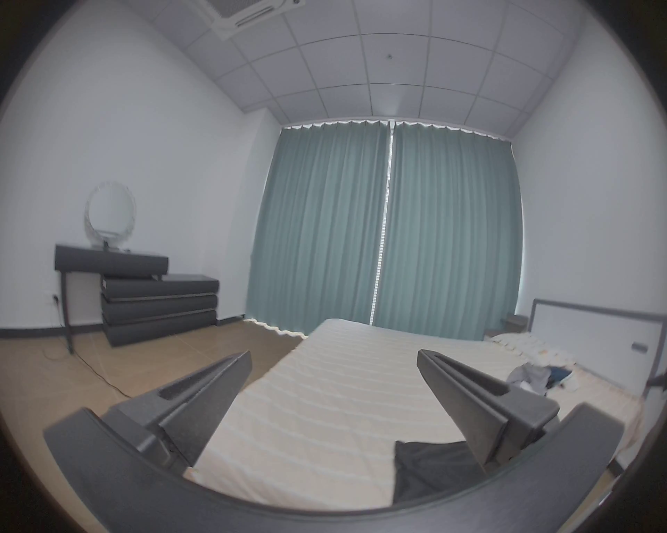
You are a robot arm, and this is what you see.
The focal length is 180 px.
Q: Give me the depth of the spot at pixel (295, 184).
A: 223cm
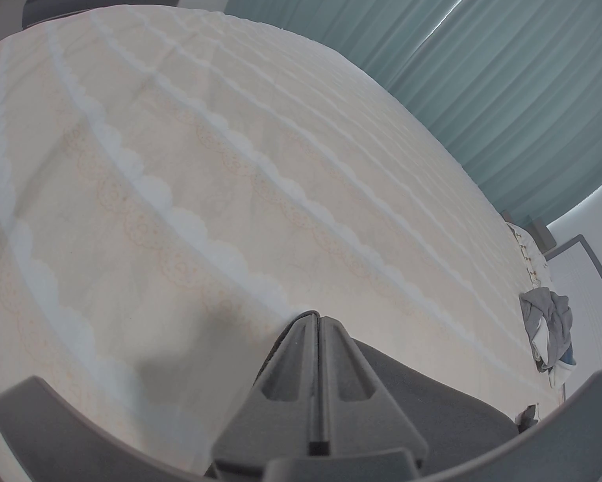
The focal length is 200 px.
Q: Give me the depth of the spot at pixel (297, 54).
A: 39cm
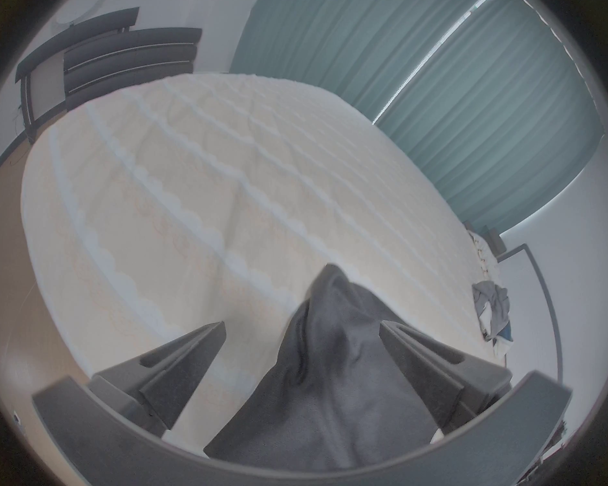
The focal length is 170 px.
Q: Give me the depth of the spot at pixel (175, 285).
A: 10cm
